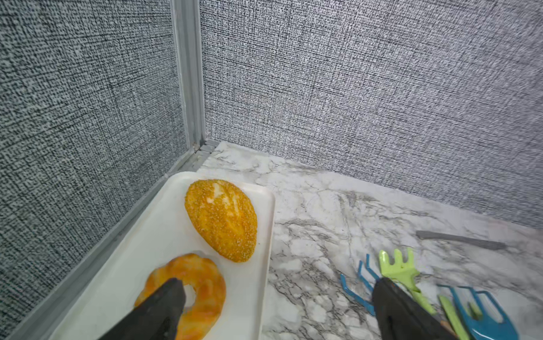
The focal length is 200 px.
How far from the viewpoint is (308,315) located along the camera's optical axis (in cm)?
27.2

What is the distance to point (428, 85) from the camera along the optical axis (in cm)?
41.4

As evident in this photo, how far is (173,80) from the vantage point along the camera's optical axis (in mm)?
448

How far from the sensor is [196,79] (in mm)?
482

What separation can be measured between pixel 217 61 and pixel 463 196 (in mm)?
698

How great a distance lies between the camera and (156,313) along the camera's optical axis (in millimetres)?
75

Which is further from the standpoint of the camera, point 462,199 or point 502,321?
point 462,199

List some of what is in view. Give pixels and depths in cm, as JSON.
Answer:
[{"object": "bagel", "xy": [205, 288], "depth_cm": 25.2}, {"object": "seeded bun", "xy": [222, 218], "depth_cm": 30.0}, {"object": "white tray", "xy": [156, 236], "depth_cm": 31.7}]

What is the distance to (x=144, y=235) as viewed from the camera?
0.315 m

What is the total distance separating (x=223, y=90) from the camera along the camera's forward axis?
51.3cm

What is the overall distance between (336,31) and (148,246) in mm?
488

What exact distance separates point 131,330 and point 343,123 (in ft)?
1.659

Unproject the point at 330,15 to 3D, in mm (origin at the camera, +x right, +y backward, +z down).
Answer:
(112, -384, -275)

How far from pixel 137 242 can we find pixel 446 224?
0.623 meters

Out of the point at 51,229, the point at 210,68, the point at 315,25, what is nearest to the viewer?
the point at 51,229

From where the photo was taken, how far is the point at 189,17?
41.7 centimetres

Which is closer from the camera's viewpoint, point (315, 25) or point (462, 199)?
point (315, 25)

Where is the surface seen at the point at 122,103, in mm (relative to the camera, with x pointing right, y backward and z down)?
(-248, -340, -104)
